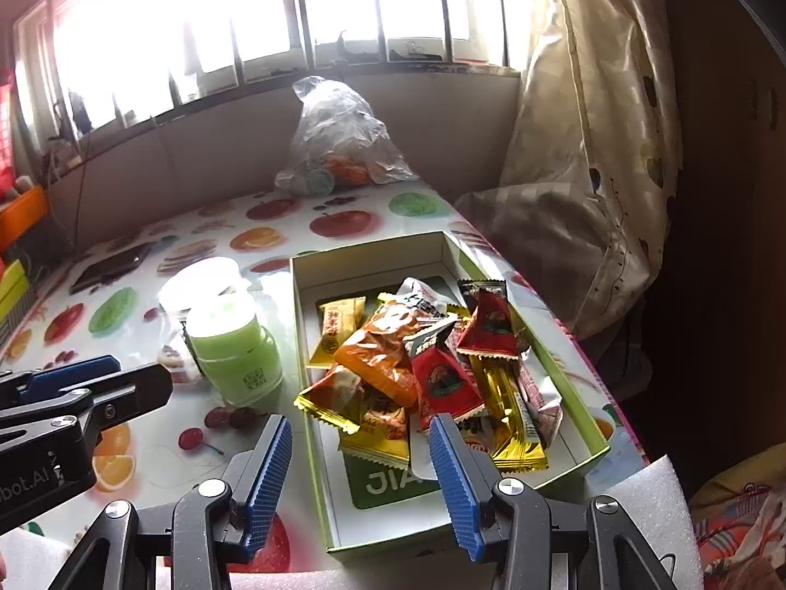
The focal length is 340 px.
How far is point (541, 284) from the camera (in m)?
0.542
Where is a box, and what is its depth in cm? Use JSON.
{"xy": [366, 504], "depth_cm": 16.6}
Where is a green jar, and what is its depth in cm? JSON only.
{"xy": [235, 350], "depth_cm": 19.5}
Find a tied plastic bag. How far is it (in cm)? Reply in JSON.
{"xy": [342, 145], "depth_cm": 45.7}
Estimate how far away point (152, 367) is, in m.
0.120
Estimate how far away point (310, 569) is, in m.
0.144
